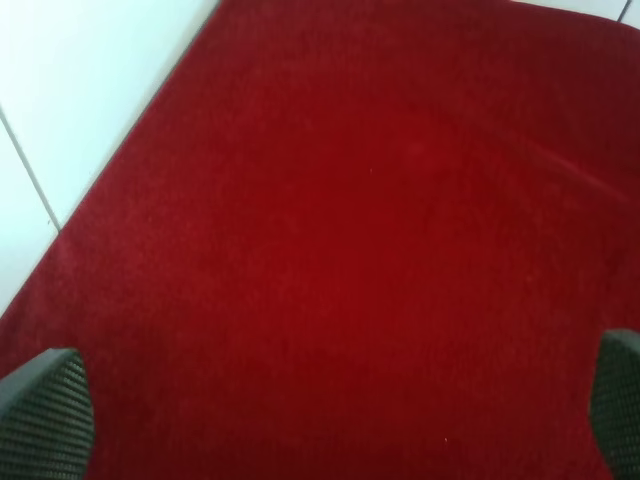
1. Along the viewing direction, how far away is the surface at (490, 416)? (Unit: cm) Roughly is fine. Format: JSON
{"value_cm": 37}
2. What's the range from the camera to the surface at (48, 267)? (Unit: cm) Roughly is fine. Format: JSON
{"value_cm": 40}
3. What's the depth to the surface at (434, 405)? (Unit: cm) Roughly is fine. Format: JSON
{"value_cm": 37}
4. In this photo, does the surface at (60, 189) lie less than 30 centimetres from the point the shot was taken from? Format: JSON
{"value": false}
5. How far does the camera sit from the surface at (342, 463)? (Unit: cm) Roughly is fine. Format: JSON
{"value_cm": 35}
